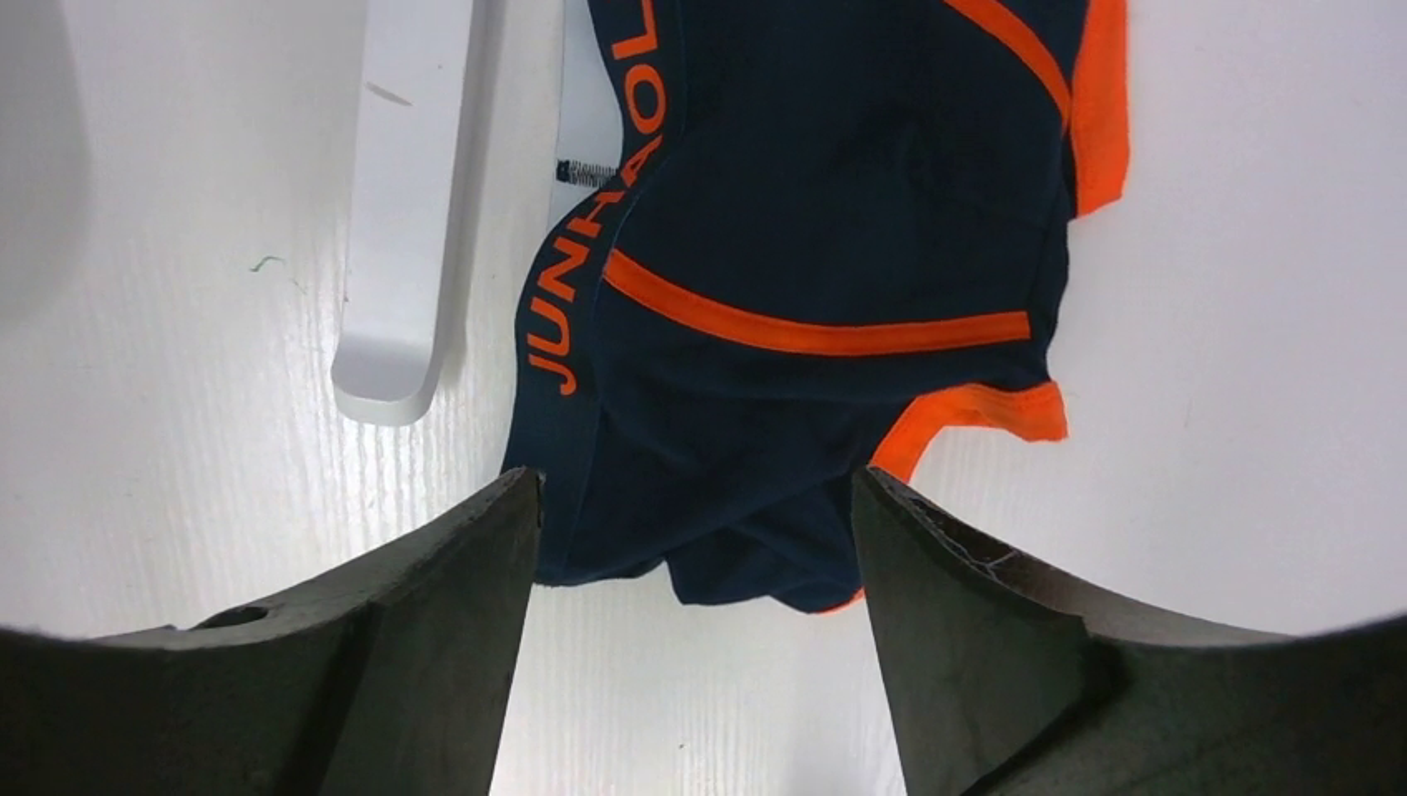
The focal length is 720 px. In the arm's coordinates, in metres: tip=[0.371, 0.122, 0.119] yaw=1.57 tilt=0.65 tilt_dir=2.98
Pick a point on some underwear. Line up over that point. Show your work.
Underwear: at (788, 307)
Going straight down, the gripper lands at: (661, 387)
Offset right in the image ≈ 0.039 m
Offset up in the image ≈ 0.026 m
Image right, in the arm's axes = (cos(yaw), sin(yaw)) = (cos(1.57), sin(1.57)) = (0.001, 1.000)
Image up, in the arm's axes = (-sin(yaw), cos(yaw)) = (-1.000, 0.001)
Move = offset right * image right + offset up * image up = 0.039 * (0.001, 1.000) + 0.026 * (-1.000, 0.001) = (-0.026, 0.039) m
New position = tip + move = (0.371, 0.122) + (-0.026, 0.039) = (0.345, 0.161) m
Length of the move = sqrt((-0.026)^2 + 0.039^2) = 0.047 m
Already lined up (within 0.02 m)? 0.047 >= 0.02, so no
